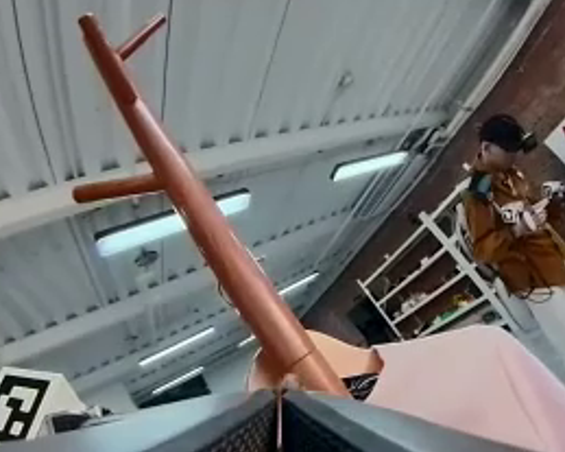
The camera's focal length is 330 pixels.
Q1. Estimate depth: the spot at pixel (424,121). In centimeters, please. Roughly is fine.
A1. 407 cm

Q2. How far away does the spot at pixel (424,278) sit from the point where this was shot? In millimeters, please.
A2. 4944 mm

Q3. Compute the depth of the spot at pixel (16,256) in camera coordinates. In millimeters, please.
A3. 2105 mm

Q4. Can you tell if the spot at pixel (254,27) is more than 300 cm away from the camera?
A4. no

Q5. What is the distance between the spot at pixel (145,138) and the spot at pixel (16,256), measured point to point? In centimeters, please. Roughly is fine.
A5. 264 cm

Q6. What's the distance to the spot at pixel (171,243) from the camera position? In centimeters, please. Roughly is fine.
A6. 327 cm

